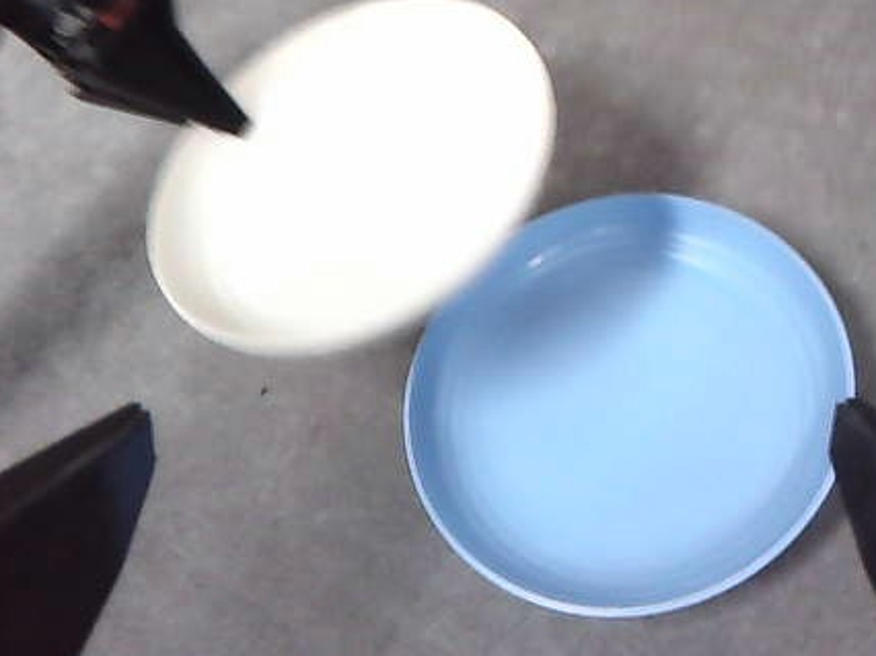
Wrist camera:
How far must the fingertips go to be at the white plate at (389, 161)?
326 millimetres
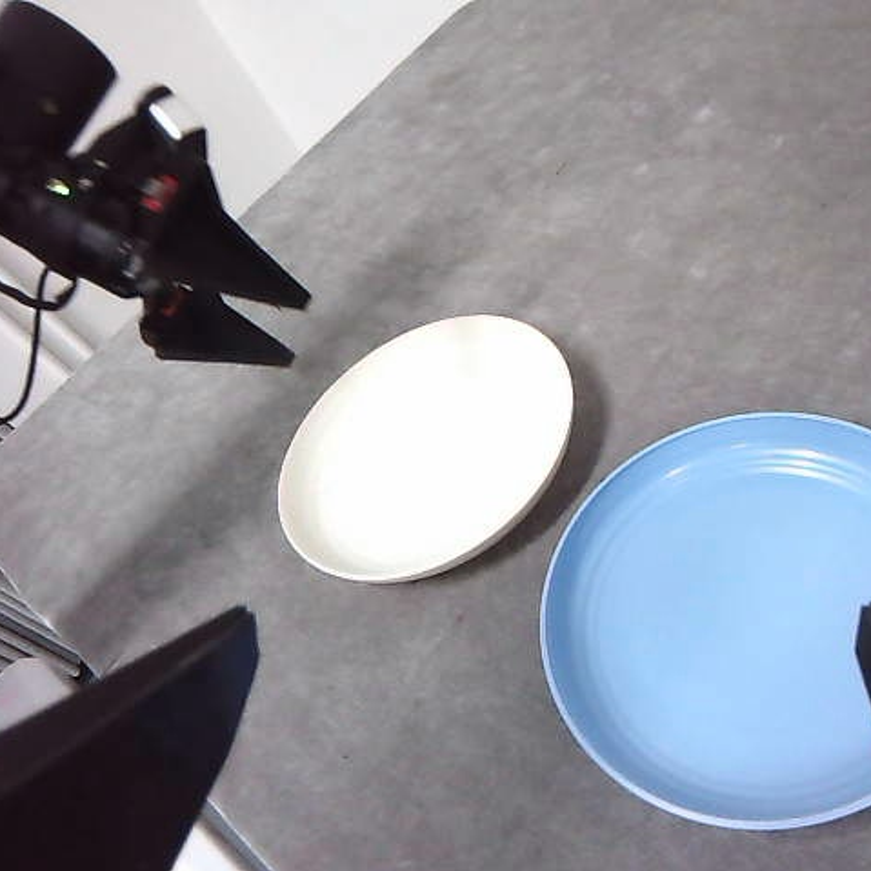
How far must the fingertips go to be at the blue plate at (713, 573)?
284 millimetres
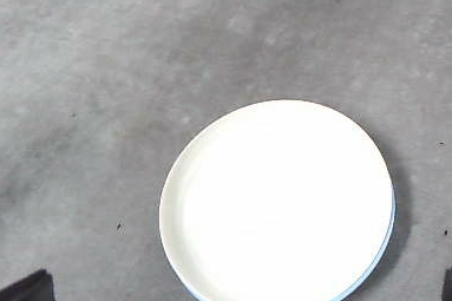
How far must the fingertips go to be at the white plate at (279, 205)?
350 millimetres
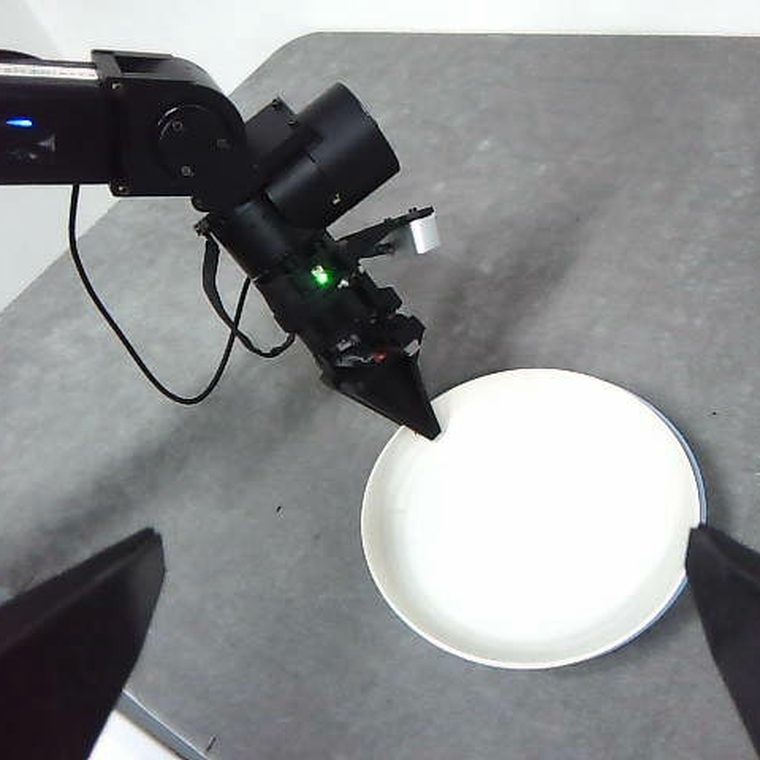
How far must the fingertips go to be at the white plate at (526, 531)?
337 millimetres
